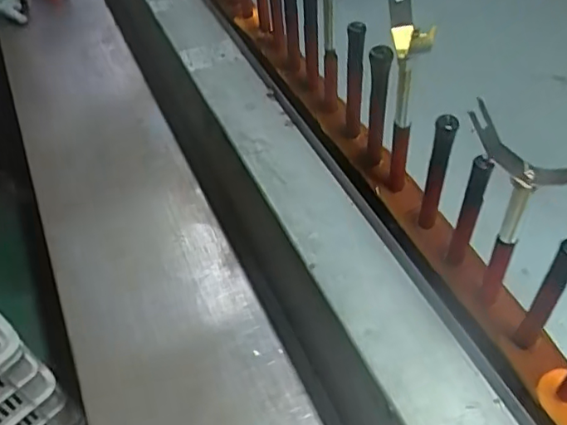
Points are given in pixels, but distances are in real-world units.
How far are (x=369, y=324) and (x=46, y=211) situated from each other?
24.37 inches

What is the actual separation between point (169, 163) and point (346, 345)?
47.2cm

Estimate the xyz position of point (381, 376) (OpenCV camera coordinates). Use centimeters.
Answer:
(8.7, 14.6, 50.1)

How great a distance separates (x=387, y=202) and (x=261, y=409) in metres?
0.286

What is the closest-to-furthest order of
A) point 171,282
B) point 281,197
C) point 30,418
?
point 281,197
point 171,282
point 30,418

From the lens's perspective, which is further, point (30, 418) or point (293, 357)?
point (30, 418)

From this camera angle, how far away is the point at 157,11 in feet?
3.372

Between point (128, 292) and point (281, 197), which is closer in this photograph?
point (281, 197)

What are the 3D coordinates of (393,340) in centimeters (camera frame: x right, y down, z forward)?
(10.3, 12.0, 52.6)

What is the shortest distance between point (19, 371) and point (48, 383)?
12.9 cm

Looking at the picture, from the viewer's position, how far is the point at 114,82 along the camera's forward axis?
130.2 cm

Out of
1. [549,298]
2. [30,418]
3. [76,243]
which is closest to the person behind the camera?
[549,298]

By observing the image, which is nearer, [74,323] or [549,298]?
[549,298]

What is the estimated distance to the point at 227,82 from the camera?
833mm

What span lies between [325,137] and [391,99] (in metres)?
0.132

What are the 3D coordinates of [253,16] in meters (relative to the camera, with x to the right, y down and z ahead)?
(-0.047, -0.310, 0.886)

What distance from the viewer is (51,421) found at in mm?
1250

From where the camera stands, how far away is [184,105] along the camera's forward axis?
3.018ft

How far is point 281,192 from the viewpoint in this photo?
2.178 feet

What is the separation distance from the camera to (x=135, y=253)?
0.863m

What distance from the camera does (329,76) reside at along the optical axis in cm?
70.4

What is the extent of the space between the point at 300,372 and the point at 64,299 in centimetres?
37.4

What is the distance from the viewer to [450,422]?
0.475 metres
